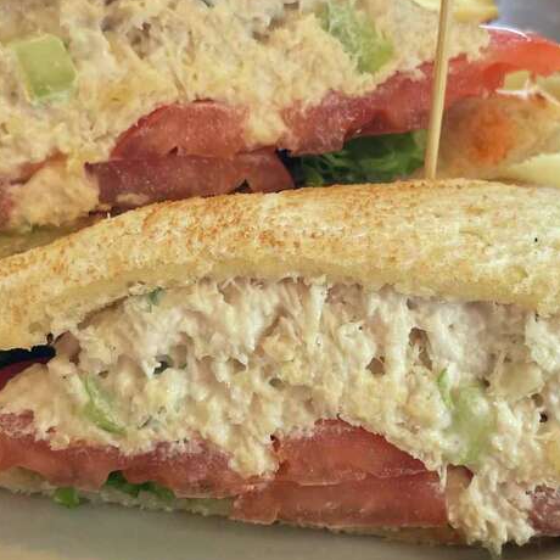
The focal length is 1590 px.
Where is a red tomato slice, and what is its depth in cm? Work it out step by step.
Position in the image: (415, 94)
Edges: (281, 144), (559, 44)
Size in the image = √((559 - 281)² + (144 - 44)²) = 295 px
Actual size ≈ 4.5 cm
Distance = focal length · actual size / size in the image = 1590 · 4.5 / 295 = 24.3 cm
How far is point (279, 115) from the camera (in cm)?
23.4
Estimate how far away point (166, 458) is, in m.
0.214
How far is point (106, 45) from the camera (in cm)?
22.6
